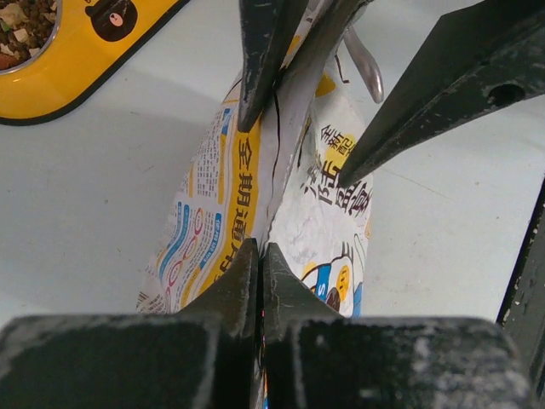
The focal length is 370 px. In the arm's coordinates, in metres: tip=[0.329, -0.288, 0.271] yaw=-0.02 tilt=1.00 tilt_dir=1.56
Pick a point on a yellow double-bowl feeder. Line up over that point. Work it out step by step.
Yellow double-bowl feeder: pixel (20, 77)
Going straight down, the gripper lands at: (265, 247)
Error right in the image ~ -0.256 m
Error up in the image ~ 0.176 m
Image right, in the arm's axes = (cos(yaw), sin(yaw)) = (cos(-0.02), sin(-0.02)) = (1.000, -0.020)
Image up, in the arm's axes = (-sin(yaw), cos(yaw)) = (0.020, 1.000)
Move = error right * image right + error up * image up = -0.256 * (1.000, -0.020) + 0.176 * (0.020, 1.000) = (-0.252, 0.181) m
New position = tip + move = (0.329, -0.288) + (-0.252, 0.181) = (0.077, -0.107) m
Distance to move = sqrt((-0.252)**2 + 0.181**2) = 0.310 m
Lined up before moving (within 0.02 m)? 0.310 >= 0.02, so no
